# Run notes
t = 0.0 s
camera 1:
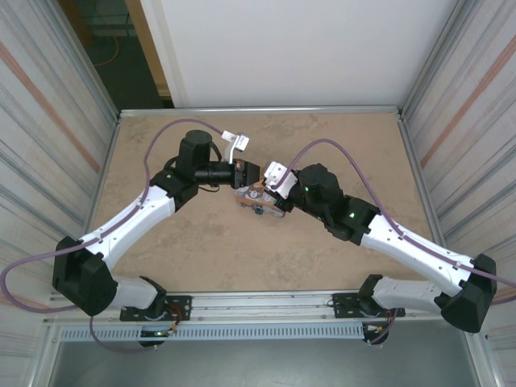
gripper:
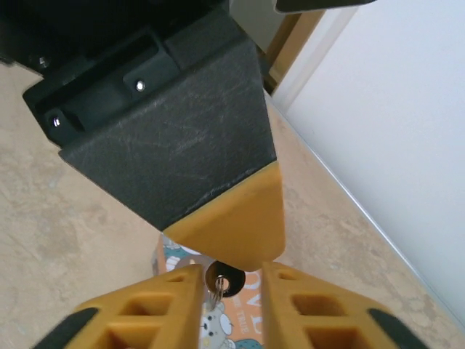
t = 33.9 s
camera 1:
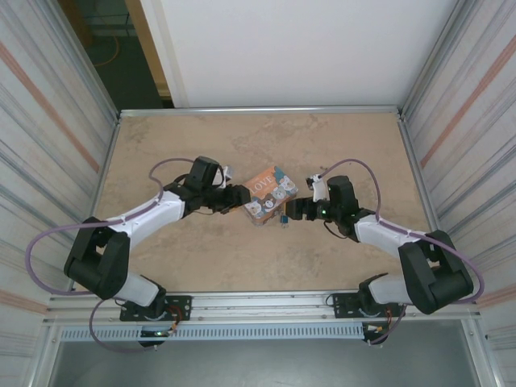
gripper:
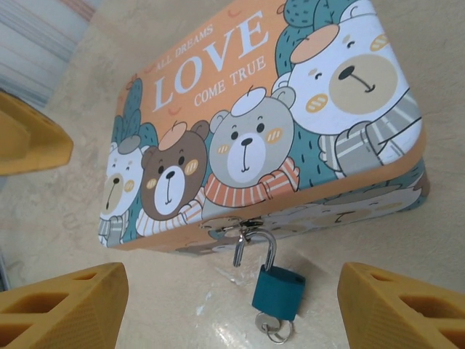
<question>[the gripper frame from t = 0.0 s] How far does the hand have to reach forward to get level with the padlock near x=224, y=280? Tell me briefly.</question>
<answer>Looks like 0.3in.</answer>
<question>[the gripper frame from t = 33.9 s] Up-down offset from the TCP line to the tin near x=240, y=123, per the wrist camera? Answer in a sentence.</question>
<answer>Moving 1.3in up aligns it.</answer>
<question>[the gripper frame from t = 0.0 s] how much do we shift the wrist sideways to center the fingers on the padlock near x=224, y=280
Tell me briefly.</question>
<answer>0.1in left.</answer>
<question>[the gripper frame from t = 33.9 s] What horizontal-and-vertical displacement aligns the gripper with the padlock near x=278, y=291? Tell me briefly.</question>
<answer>Roughly 0.9in right and 1.9in down.</answer>
